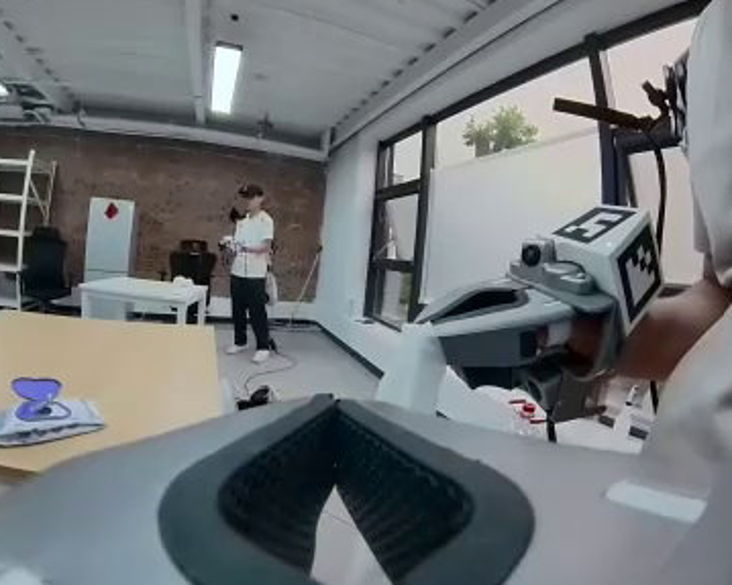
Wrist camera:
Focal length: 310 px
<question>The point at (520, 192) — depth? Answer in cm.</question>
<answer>206.3</answer>
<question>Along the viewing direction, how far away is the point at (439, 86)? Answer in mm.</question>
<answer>2262</answer>
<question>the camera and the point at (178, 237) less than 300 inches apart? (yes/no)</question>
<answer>yes</answer>
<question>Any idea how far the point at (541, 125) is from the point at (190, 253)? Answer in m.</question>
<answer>3.478</answer>
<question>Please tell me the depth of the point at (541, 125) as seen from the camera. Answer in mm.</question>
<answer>1858</answer>
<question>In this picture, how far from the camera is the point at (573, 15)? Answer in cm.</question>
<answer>119.2</answer>
